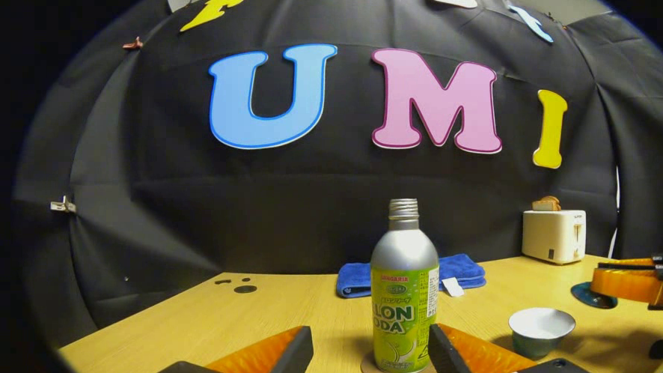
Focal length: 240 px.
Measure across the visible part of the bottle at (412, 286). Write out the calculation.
Real size ~ 5.7 cm
Opposite edges: (371, 286), (438, 286)
Size in pixels = 438 - 371 = 67 px
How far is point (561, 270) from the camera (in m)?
0.45
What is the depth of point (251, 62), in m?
0.39
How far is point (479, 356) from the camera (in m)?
0.09
